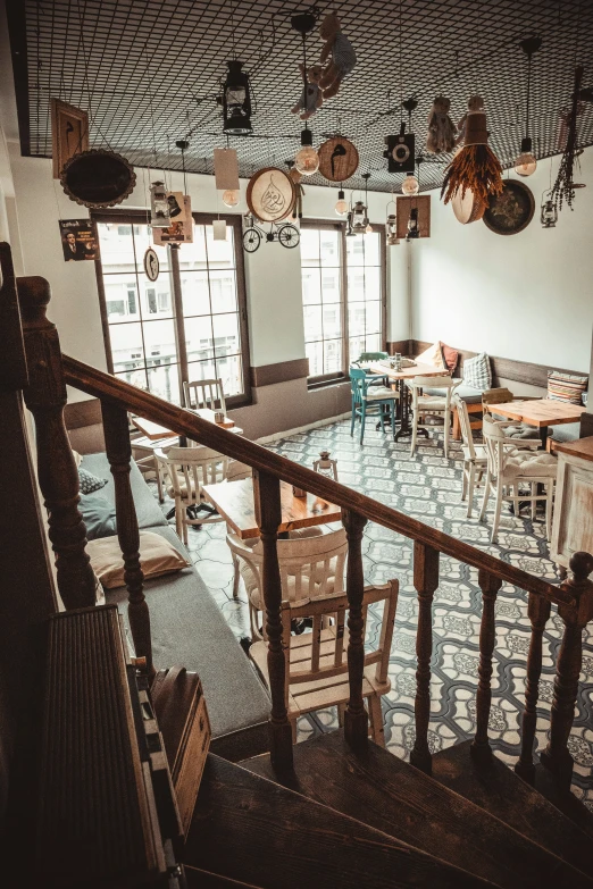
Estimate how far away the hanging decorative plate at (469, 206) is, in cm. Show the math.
Edges: (467, 188), (467, 224)
Real size ≈ 18.5 cm
Size in pixels = 224 − 188 = 36 px
Focal length ≈ 590 px
Distance = focal length × real size ÷ size in pixels = 590 × 18.5 ÷ 36 = 303.2 cm
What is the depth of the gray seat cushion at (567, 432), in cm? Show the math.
Edges: (550, 435), (579, 432)
Real size ≈ 33.2 cm
Size in pixels = √((579 − 550)² + (435 − 432)²) = 29 px
Distance = focal length × real size ÷ size in pixels = 590 × 33.2 ÷ 29 = 675.4 cm
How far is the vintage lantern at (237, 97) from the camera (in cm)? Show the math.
Edges: (235, 60), (237, 135)
Real size ≈ 34.7 cm
Size in pixels = √((237 − 235)² + (135 − 60)²) = 75 px
Distance = focal length × real size ÷ size in pixels = 590 × 34.7 ÷ 75 = 273.0 cm
